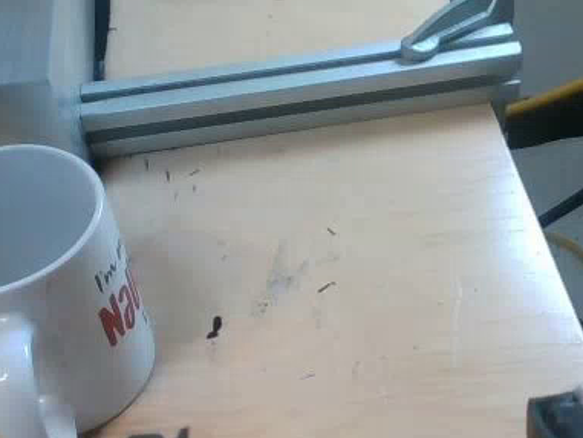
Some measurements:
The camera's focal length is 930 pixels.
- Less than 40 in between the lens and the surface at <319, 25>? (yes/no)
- yes
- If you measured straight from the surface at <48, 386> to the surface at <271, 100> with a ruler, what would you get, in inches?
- 8.3 in
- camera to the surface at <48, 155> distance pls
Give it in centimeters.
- 38.1 cm
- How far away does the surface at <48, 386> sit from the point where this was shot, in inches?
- 14.2 in
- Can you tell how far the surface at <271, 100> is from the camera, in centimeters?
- 50.6 cm
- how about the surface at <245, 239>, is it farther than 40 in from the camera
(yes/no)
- no
